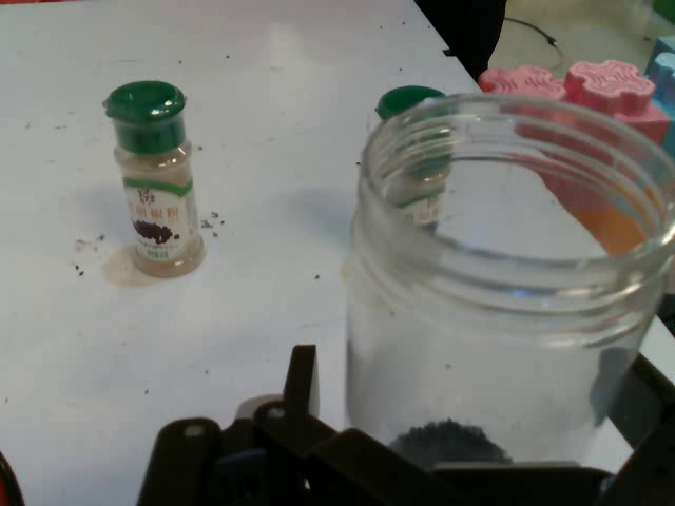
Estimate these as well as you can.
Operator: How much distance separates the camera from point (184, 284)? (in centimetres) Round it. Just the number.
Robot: 36
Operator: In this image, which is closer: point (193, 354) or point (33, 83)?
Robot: point (193, 354)
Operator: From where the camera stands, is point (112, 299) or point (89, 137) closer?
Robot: point (112, 299)
